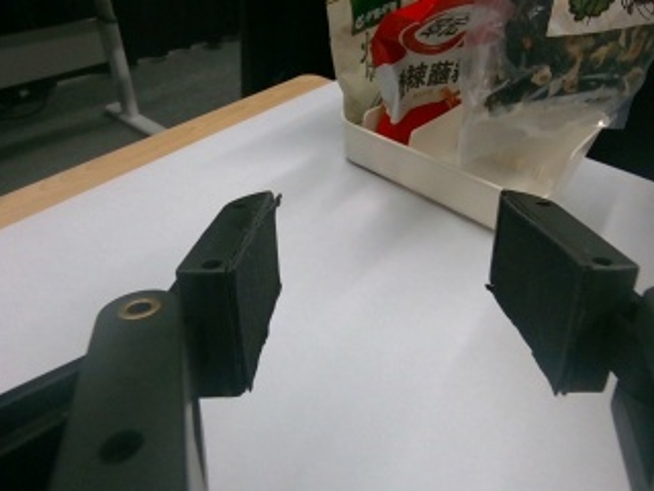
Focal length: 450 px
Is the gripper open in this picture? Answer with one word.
Yes

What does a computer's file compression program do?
It makes files take up less storage space by encoding their data more efficiently.

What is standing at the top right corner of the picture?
It is a clear plastic bag with dark and light brown dried pieces inside.

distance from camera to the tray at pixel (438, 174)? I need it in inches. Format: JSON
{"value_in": 16.0}

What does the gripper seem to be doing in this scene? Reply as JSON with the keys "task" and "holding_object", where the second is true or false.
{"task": "hovering open over a table, possibly about to pick something up", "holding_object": false}

